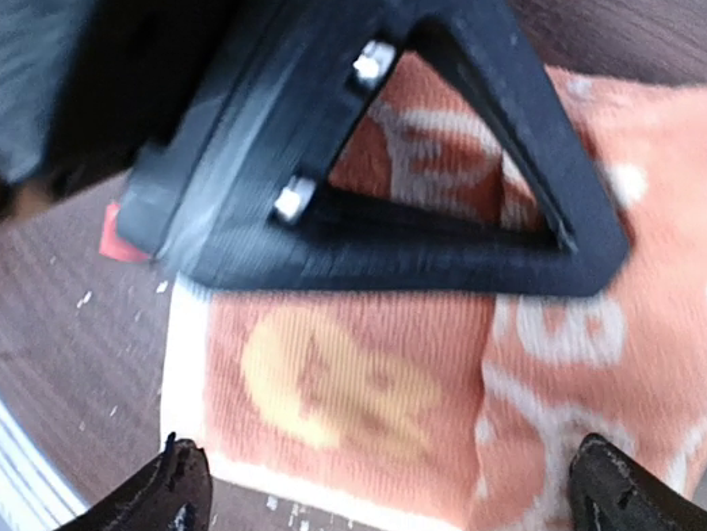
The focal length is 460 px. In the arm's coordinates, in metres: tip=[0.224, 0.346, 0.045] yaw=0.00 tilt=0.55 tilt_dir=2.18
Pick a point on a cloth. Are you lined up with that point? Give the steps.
Cloth: pixel (424, 416)
Going straight down, the gripper lands at: (412, 438)
Gap right in the image ≈ 0.003 m
Gap up in the image ≈ 0.007 m
Image right, in the arm's axes = (cos(yaw), sin(yaw)) = (cos(0.00), sin(0.00)) = (1.000, 0.000)
Image up, in the arm's axes = (-sin(yaw), cos(yaw)) = (0.000, 1.000)
Move = gap right × image right + gap up × image up = 0.003 × (1.000, 0.000) + 0.007 × (0.000, 1.000) = (0.003, 0.007) m
Target = tip + move = (0.224, 0.346) + (0.003, 0.007) = (0.227, 0.353) m
Distance to move = √(0.003² + 0.007²) = 0.008 m
Lined up (within 0.02 m)? 0.008 < 0.02, so yes
